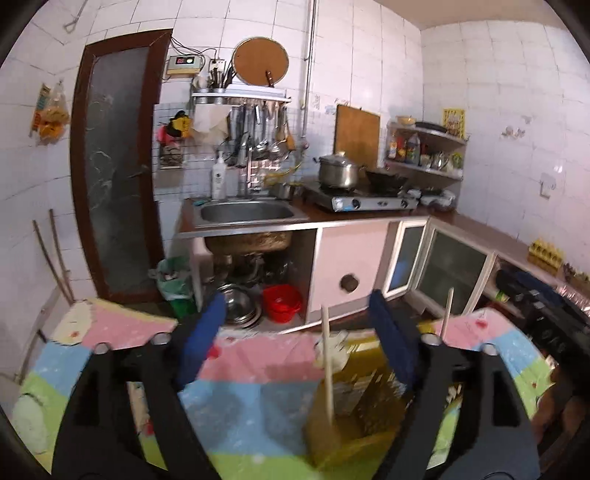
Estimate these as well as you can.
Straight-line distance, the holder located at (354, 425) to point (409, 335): 0.25 m.
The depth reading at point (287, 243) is 1.12 m.
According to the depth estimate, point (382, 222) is 1.31 m from the camera.
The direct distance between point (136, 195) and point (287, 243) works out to 0.99 m.
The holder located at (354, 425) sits 0.21 m from the camera.
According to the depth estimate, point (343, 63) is 1.34 m from the camera.
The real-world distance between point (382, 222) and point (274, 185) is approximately 0.72 m.
